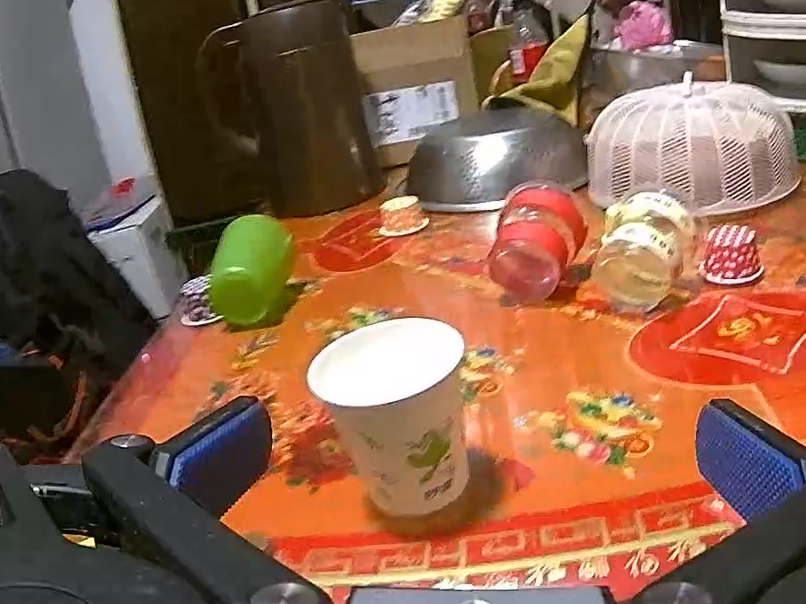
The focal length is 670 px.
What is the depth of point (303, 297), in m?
0.573
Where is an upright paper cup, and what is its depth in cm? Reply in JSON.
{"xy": [400, 418], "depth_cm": 26.8}
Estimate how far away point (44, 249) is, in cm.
107.2
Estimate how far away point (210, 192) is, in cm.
141.8
